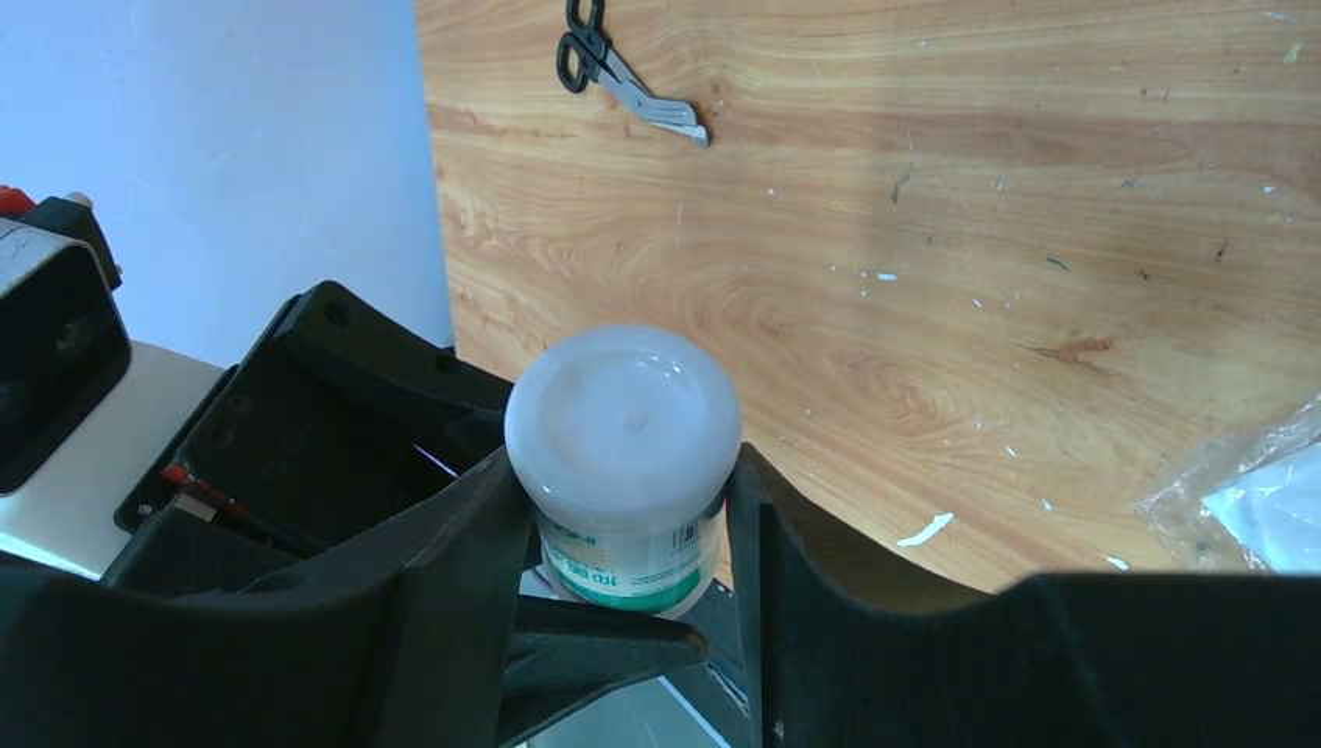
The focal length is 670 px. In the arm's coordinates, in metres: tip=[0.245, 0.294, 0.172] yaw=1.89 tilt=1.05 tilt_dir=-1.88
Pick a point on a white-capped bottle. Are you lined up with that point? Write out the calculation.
White-capped bottle: at (620, 416)
Going straight down, the gripper lands at: (999, 345)
Offset right in the picture ≈ 0.012 m (measured in the arm's xy plane; from this camera angle, the point appears left of the landing spot)
Offset up in the picture ≈ 0.017 m (measured in the arm's xy plane; from this camera angle, the point appears below the landing spot)
Picture right, in the arm's axes = (cos(yaw), sin(yaw)) = (cos(1.89), sin(1.89)) = (-0.314, 0.949)
Picture up, in the arm's axes = (-sin(yaw), cos(yaw)) = (-0.949, -0.314)
Move = offset right * picture right + offset up * picture up = 0.012 * (-0.314, 0.949) + 0.017 * (-0.949, -0.314) = (-0.020, 0.006) m
New position = tip + move = (0.245, 0.294) + (-0.020, 0.006) = (0.225, 0.300) m
Length of the move = sqrt((-0.020)^2 + 0.006^2) = 0.021 m
Lined up (within 0.02 m)? 0.021 >= 0.02, so no
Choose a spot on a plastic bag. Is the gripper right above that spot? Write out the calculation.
Plastic bag: at (1231, 515)
Going straight down, the gripper lands at: (999, 345)
Offset right in the picture ≈ 0.074 m
Offset up in the picture ≈ -0.029 m
Picture right, in the arm's axes = (cos(yaw), sin(yaw)) = (cos(1.89), sin(1.89)) = (-0.314, 0.949)
Picture up, in the arm's axes = (-sin(yaw), cos(yaw)) = (-0.949, -0.314)
Move = offset right * picture right + offset up * picture up = 0.074 * (-0.314, 0.949) + (-0.029) * (-0.949, -0.314) = (0.004, 0.079) m
New position = tip + move = (0.245, 0.294) + (0.004, 0.079) = (0.249, 0.373) m
Length of the move = sqrt(0.004^2 + 0.079^2) = 0.079 m
Lined up (within 0.02 m)? 0.079 >= 0.02, so no
